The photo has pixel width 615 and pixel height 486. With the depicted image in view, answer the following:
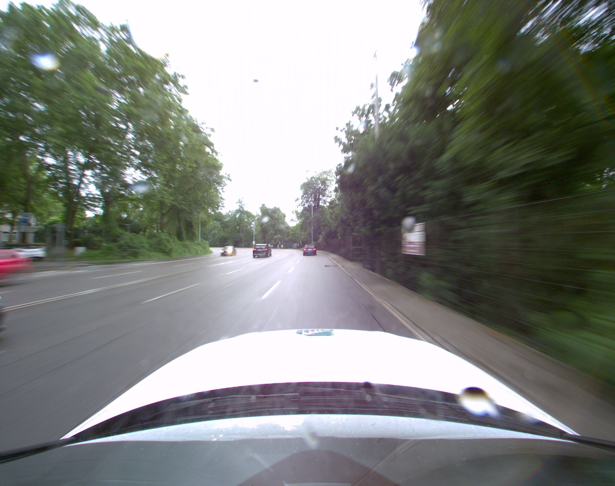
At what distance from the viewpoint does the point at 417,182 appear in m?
7.79

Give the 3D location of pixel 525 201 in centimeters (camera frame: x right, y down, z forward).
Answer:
(554, -102, 597)

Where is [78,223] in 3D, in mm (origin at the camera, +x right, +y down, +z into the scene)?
(-39978, -3133, 39483)

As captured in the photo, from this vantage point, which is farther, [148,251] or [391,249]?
[148,251]

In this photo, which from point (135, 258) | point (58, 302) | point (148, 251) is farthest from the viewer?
point (148, 251)

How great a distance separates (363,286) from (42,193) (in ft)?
199

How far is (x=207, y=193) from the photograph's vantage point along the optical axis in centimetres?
3601

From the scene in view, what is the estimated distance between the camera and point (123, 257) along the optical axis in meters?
24.3

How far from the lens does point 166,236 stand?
3307 centimetres

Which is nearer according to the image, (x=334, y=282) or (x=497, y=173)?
(x=497, y=173)

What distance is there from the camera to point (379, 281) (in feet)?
27.2

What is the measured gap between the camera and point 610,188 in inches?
88.0

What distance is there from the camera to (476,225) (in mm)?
5934

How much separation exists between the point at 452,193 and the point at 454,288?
286 centimetres

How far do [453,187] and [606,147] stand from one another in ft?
10.8

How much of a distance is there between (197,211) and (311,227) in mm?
27899

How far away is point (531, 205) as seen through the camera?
5843 millimetres

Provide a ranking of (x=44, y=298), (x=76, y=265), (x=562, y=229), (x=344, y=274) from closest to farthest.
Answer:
(x=562, y=229) → (x=44, y=298) → (x=344, y=274) → (x=76, y=265)

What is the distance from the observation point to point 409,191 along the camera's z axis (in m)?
7.44

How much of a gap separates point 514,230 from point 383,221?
5.31m

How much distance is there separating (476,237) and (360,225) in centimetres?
702

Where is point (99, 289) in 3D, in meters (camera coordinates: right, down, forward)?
(-7.27, 1.63, 7.89)

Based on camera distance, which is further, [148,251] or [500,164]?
[148,251]
